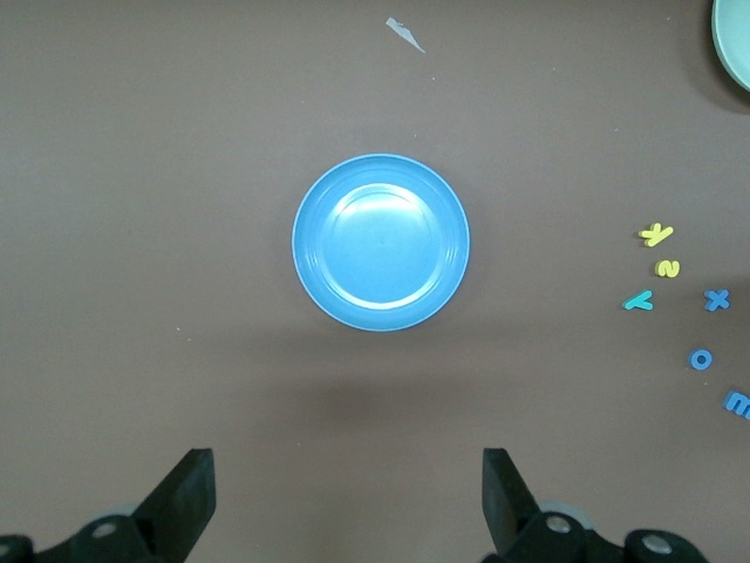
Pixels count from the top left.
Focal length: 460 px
I need the image direction: is the small white scrap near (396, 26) up or down from the blue plate near (381, 228) in this shot? Up
is a 400 millimeters opening between the fingers too small for the blue plate near (381, 228)? Answer yes or no. No
